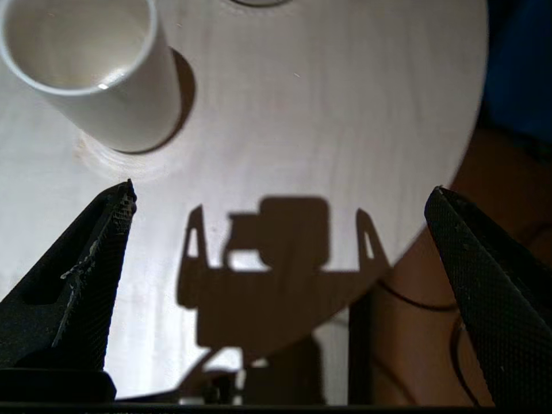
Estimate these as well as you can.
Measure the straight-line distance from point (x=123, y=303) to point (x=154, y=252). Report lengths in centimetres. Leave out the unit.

3.9

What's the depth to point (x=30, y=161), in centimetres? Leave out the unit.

24.2

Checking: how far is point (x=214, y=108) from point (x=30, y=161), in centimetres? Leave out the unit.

13.0

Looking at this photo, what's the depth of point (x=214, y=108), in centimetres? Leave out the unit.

26.2

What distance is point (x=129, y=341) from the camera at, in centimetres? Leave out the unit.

23.7

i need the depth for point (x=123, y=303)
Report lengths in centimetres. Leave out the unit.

24.0

